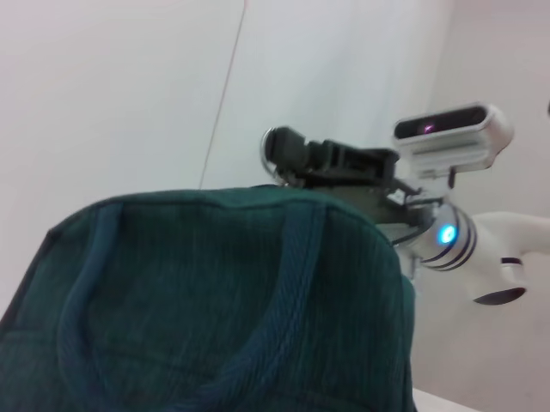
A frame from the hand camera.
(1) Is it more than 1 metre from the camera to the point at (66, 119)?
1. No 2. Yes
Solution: 1.
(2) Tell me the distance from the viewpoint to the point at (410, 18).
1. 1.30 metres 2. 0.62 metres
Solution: 1.
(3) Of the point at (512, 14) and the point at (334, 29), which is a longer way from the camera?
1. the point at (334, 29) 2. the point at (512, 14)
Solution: 2.
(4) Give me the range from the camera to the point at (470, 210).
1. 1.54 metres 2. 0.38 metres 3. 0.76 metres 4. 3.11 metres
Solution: 1.
